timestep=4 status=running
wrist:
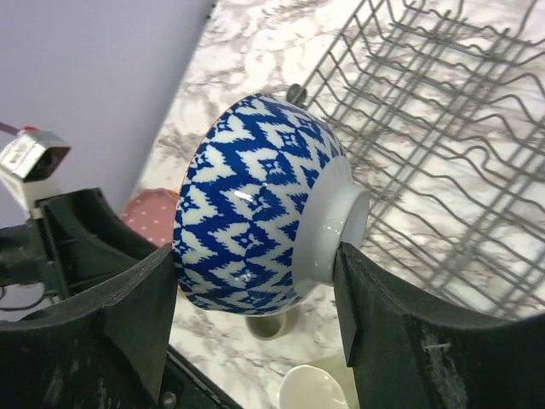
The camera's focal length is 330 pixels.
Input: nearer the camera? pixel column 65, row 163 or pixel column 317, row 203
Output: Pixel column 317, row 203
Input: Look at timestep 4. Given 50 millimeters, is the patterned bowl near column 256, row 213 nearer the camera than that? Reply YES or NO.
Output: NO
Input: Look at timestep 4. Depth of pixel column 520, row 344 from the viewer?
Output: 44 millimeters
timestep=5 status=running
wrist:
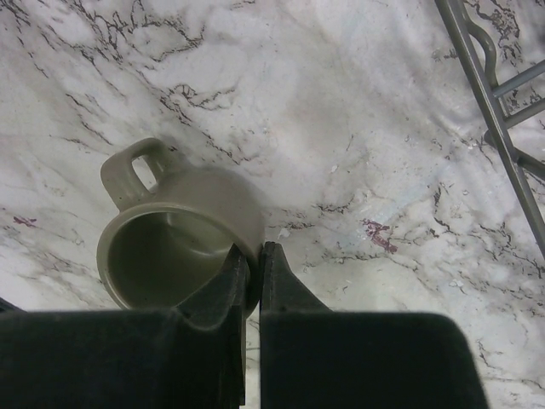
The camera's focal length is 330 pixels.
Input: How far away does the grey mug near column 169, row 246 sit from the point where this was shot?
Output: 168 millimeters
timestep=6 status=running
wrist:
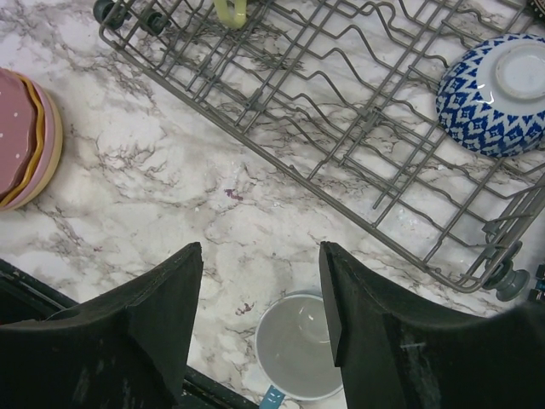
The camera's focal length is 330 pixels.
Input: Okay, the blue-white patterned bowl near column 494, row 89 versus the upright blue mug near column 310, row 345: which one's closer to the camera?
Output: The blue-white patterned bowl
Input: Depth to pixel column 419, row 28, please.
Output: 365 millimeters
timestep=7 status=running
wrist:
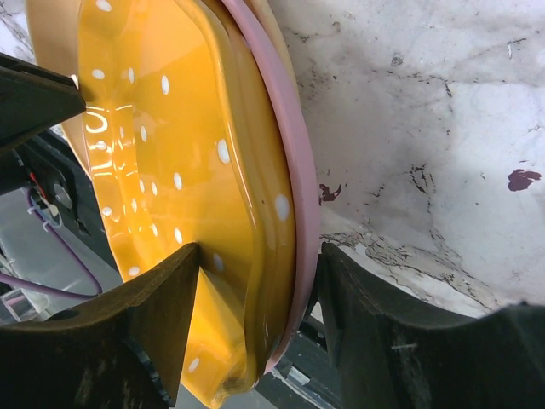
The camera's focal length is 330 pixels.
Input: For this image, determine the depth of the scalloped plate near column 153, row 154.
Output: 167 millimeters
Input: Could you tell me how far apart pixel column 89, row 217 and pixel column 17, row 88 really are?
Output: 212 millimeters
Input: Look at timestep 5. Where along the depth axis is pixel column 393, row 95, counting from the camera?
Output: 144 millimeters
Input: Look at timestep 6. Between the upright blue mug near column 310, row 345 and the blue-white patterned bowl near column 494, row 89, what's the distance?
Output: 303 millimeters
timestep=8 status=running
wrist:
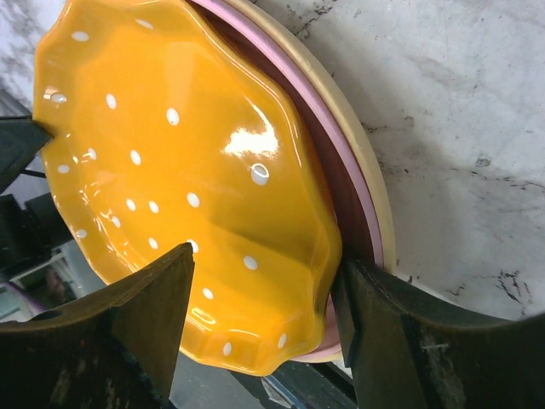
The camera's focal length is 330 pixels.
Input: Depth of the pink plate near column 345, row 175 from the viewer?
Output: 119 millimeters
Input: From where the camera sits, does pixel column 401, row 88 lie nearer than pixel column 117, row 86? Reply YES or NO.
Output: YES
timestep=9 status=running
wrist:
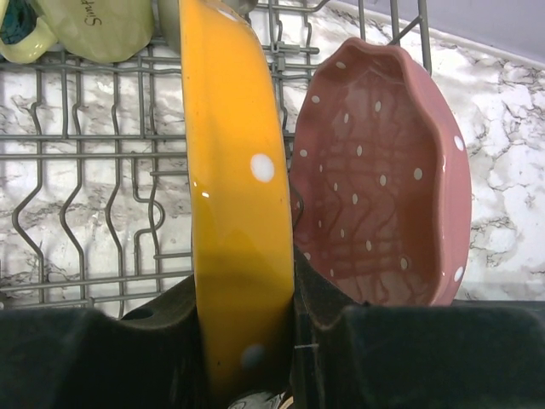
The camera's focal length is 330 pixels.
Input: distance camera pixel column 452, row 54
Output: 366 millimeters
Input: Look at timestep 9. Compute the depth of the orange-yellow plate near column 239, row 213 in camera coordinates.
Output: 73 millimeters
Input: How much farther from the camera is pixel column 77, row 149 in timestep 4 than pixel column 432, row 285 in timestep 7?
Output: 522 millimeters
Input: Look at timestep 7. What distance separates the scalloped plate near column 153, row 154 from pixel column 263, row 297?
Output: 101 millimeters
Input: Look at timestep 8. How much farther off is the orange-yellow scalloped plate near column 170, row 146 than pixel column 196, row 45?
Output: 37 millimeters
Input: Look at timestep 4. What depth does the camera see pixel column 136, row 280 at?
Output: 102 millimeters
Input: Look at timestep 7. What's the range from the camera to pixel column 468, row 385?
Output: 42 millimeters
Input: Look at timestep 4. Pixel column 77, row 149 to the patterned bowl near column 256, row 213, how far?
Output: 697 millimeters
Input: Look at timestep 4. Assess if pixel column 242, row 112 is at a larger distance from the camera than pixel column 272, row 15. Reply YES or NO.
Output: NO
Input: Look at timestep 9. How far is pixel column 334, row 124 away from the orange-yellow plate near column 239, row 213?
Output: 191 millimeters
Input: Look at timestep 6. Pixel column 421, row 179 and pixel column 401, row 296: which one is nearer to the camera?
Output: Pixel column 401, row 296
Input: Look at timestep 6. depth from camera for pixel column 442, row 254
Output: 336 millimeters
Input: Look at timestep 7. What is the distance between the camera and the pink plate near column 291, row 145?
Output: 99 millimeters
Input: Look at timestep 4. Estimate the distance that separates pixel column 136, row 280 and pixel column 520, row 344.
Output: 96 millimeters
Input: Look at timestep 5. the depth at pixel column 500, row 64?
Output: 134 millimeters
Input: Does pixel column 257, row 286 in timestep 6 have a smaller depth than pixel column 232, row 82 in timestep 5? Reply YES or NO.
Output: NO
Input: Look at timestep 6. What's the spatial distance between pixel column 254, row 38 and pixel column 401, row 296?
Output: 409 millimeters
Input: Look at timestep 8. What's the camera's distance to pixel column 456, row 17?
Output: 94 millimeters
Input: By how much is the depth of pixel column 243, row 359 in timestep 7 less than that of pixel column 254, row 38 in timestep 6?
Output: 282 millimeters
